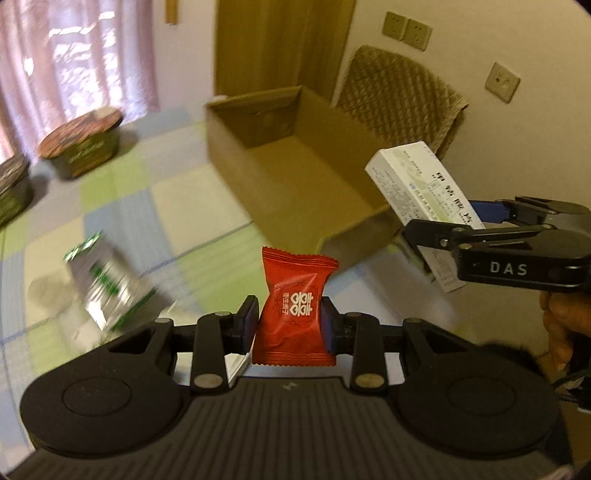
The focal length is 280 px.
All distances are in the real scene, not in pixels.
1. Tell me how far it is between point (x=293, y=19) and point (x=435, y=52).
I get 431 millimetres.
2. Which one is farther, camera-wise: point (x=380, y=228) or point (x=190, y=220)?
I'd go with point (x=190, y=220).
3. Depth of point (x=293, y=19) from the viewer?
The camera is 635 millimetres from point (x=293, y=19).
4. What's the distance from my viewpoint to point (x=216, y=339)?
I'd estimate 82 millimetres.
